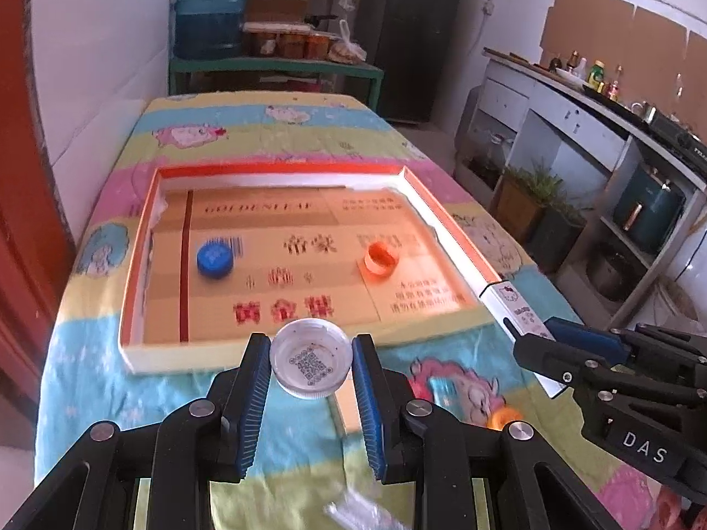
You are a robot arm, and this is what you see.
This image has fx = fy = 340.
Which of the white cap at (312, 356) or the blue cap at (214, 257) would a ball rolled straight from the camera at constant speed take longer to hit, if aimed at each in turn? the blue cap
Laying a cloth over one half of the frame, left or right, which half leaves the blue cap at (214, 257) uncovered? right
